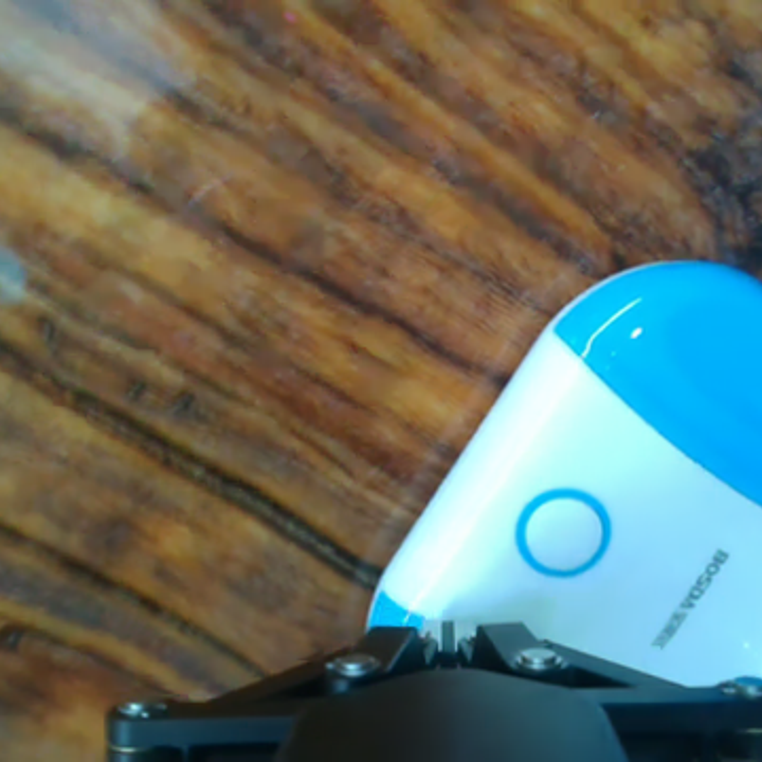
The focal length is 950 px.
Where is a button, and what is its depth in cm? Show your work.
Pixel: (566, 519)
Opposite edges: (517, 533), (608, 533)
Apparent size = 608 − 517 = 91 px
True size ≈ 2.5 cm
Depth = focal length × true size ÷ apparent size = 950 × 2.5 ÷ 91 = 26.1 cm
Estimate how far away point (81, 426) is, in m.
0.250
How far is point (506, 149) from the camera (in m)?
0.252
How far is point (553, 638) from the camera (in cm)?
26.7
